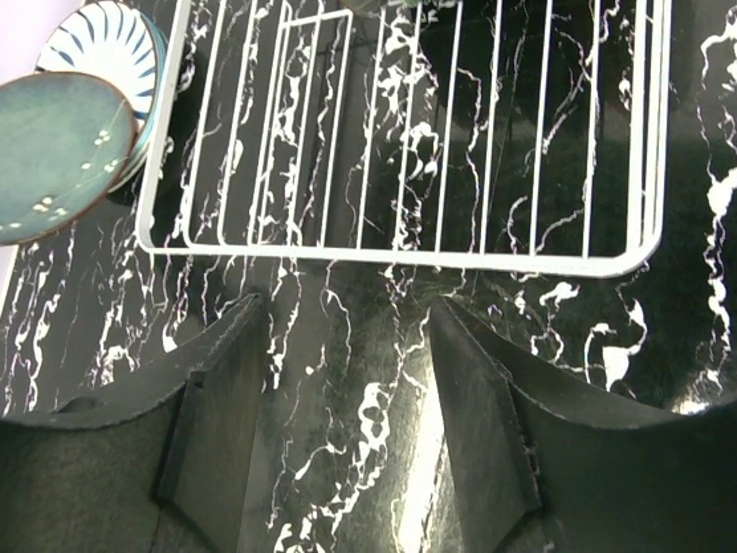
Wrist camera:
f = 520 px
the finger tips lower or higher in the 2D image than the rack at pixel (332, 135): lower
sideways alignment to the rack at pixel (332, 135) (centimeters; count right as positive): -1.5
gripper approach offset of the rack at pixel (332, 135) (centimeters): 25.8
